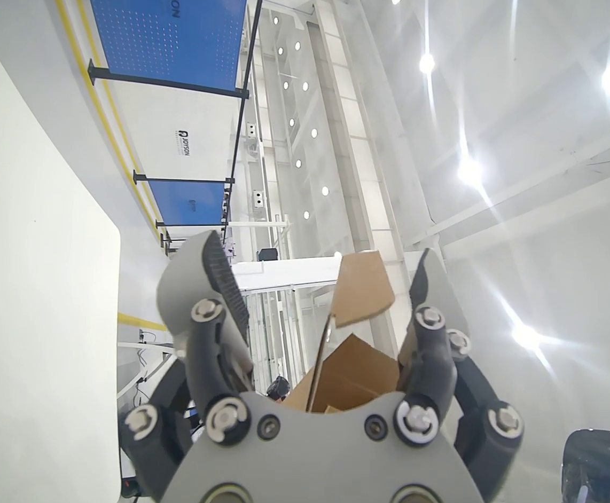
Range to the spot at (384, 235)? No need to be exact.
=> Its depth is about 551 centimetres.
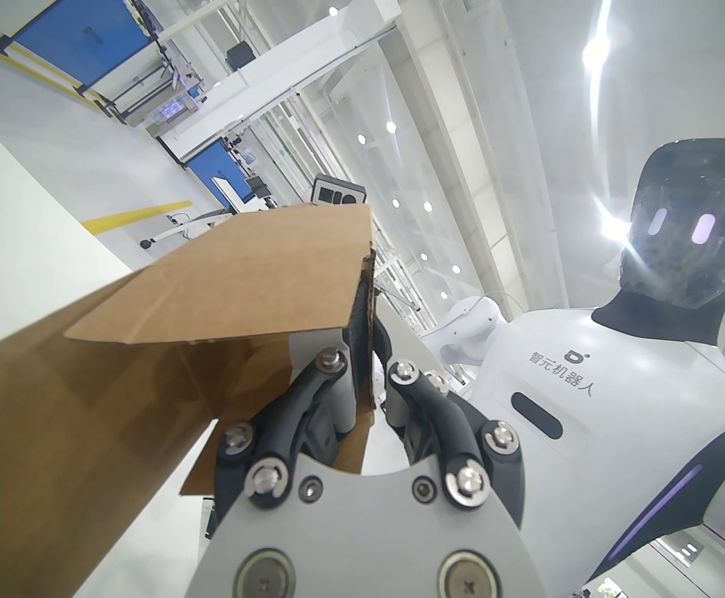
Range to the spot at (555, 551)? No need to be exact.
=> Its depth is about 26 centimetres.
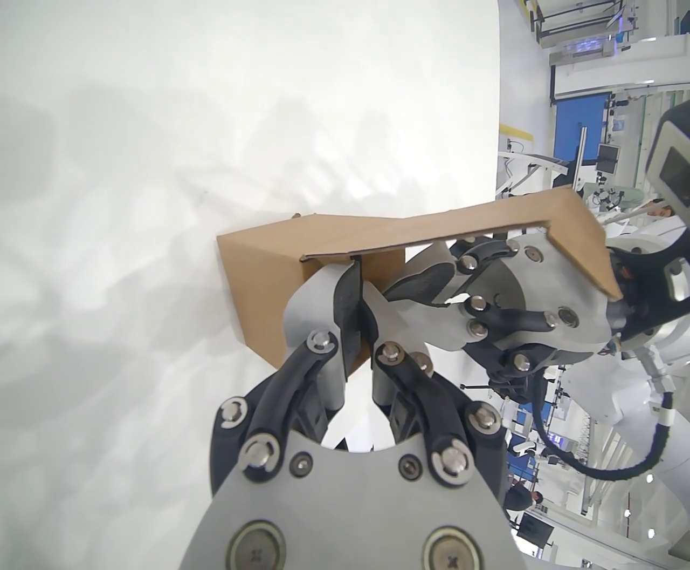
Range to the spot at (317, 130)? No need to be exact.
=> Its depth is about 20 centimetres.
